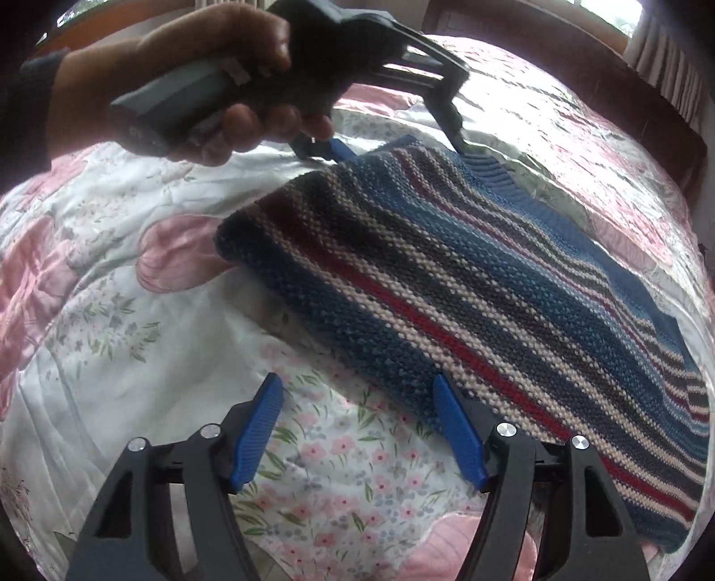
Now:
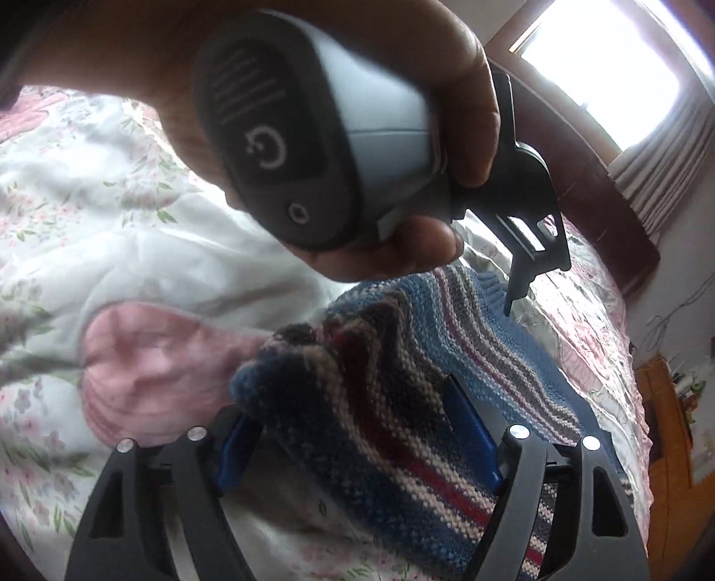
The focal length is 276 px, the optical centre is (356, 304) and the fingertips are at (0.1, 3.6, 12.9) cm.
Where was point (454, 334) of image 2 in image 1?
[425, 194]
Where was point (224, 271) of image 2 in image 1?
[224, 189]
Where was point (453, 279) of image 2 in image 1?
[420, 154]
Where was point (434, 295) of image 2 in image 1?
[390, 165]
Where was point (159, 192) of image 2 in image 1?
[182, 168]
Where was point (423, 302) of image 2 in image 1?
[372, 168]
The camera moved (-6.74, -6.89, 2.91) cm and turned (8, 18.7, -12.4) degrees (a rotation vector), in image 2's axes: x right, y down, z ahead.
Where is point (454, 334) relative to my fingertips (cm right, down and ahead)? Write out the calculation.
Same point in image 1: (425, 194)
Lens distortion: small
Without the rotation = (425, 194) rotated by (-8, -18.7, 12.4) degrees = (349, 246)
Parallax in x = 349 - 454 = -105 px
Pixels from centre = 349 - 356 = -7 px
Depth = (focal length × move right - pixels from centre × move ahead) / parallax = (276 × (-6.74) - (-7) × 2.91) / (-105) = (-1860.24 - (-20.37)) / (-105) = -1839.87 / (-105) = 17.5 cm
Right of the camera ≈ 6.5 cm
Down from the camera ≈ 2.0 cm
From the fingertips = (right, down, depth) - fingertips = (6.5, 2.0, 17.5) - (0.1, 3.6, 12.9) = (6.4, -1.6, 4.6) cm
If I closed now, would that point be between the fingertips? no
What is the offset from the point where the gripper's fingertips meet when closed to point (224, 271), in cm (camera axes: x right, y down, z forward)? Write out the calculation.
Same point in image 1: (224, 189)
Lens distortion: too large to triangulate
Depth ≈ 11.4 cm
Right of the camera ≈ -6.0 cm
Down from the camera ≈ -1.5 cm
From the fingertips = (right, down, depth) - fingertips = (-6.0, -1.5, 11.4) - (0.1, 3.6, 12.9) = (-6.1, -5.1, -1.5) cm
If I closed now, would that point be between the fingertips? no
